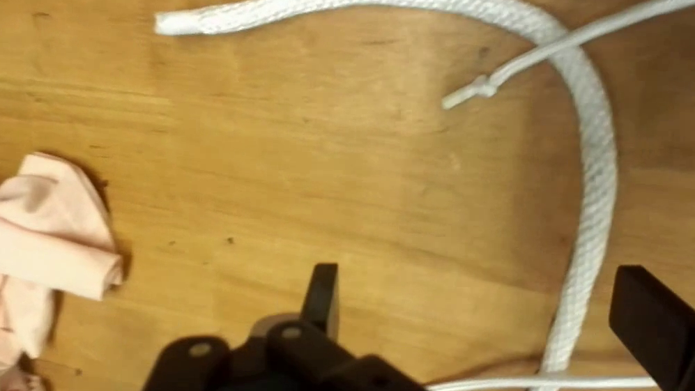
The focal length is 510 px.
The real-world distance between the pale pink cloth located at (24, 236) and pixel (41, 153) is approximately 55 millimeters.
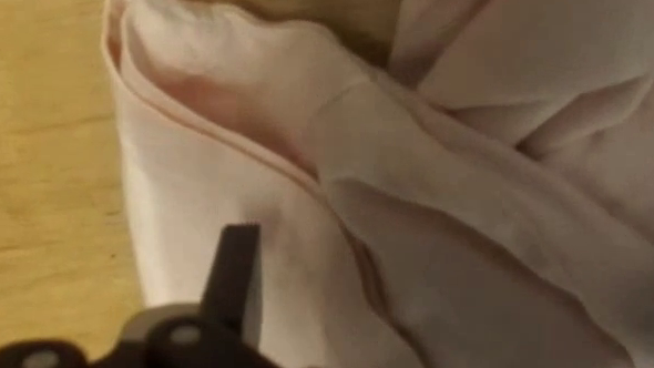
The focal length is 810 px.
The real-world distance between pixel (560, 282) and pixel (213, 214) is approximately 73 millimeters.
